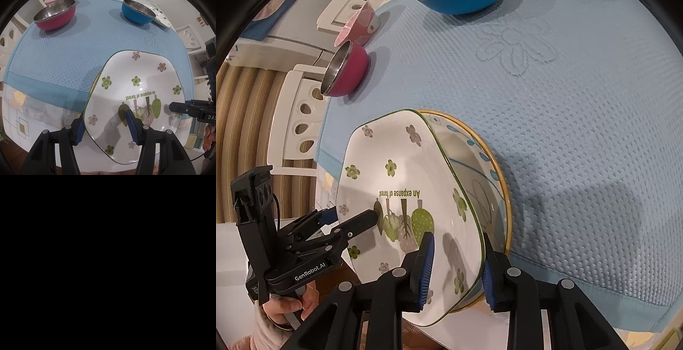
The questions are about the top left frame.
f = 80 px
**Question:** So how far away from us is the flowered plate at column 135, row 86 in this picture?
**Answer:** 134 mm

**Question:** Work out how far the point at column 132, row 95 is from the camera's viewpoint.
**Answer:** 132 mm

**Question:** Does the camera see the point at column 54, row 134 from a shorter distance than the point at column 158, row 91? (yes/no)
**Answer:** Yes

